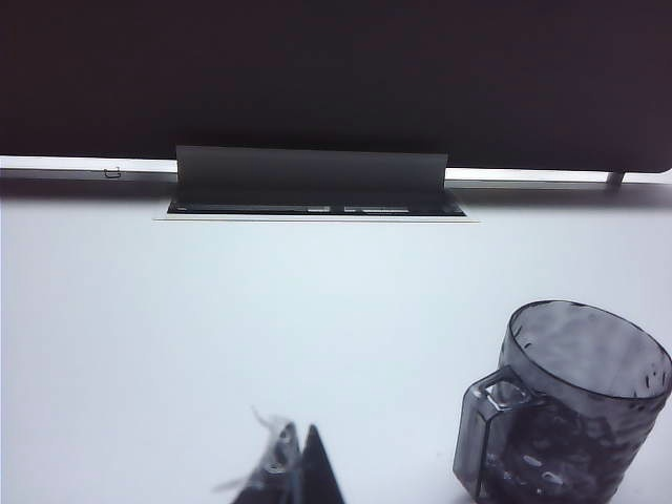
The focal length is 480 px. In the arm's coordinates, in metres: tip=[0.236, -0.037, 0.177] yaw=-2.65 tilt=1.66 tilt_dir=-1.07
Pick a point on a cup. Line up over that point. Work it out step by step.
Cup: pixel (567, 405)
Spot straight below the gripper: below the picture
Offset right in the picture ≈ 0.108 m
Offset up in the picture ≈ 0.096 m
Picture right, in the arm's axes = (cos(yaw), sin(yaw)) = (cos(-2.65), sin(-2.65)) = (-0.882, -0.472)
Picture up, in the arm's axes = (-sin(yaw), cos(yaw)) = (0.472, -0.882)
Move = offset right * picture right + offset up * picture up = 0.108 * (-0.882, -0.472) + 0.096 * (0.472, -0.882) = (-0.050, -0.136) m
Target = tip + move = (0.236, -0.037) + (-0.050, -0.136) = (0.186, -0.173) m
Distance to move = sqrt((-0.050)^2 + (-0.136)^2) = 0.145 m
Lined up before moving (within 0.02 m)? 0.145 >= 0.02, so no
